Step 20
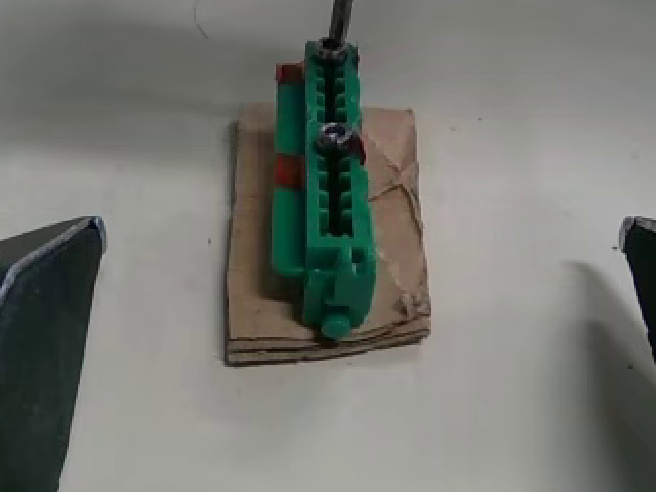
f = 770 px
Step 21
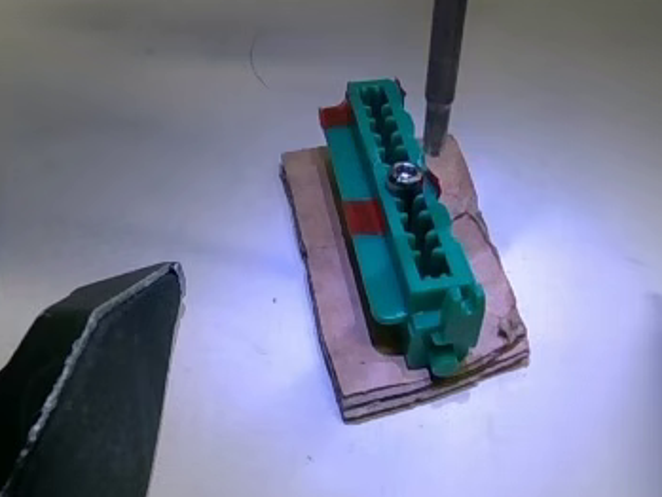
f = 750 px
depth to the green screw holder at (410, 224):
9.9 centimeters
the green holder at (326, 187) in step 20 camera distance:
10.3 centimeters
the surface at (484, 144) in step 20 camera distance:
13.0 centimeters
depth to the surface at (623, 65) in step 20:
14.8 centimeters
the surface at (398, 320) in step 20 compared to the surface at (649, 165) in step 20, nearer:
the surface at (398, 320) in step 20
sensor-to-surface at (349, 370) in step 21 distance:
9.8 centimeters
